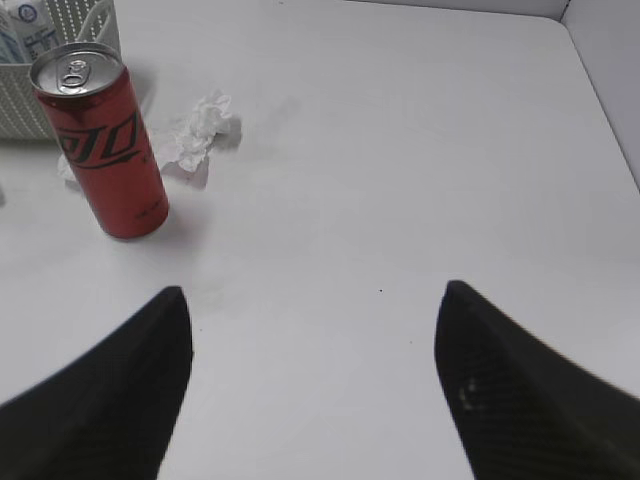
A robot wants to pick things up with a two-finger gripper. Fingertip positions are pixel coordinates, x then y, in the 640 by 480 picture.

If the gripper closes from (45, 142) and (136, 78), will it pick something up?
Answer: Yes

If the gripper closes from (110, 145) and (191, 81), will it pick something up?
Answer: No

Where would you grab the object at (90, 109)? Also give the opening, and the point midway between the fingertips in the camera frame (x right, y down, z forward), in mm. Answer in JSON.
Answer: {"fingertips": [[27, 123], [152, 91]], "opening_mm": 76, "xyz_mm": [-146, -73, 313]}

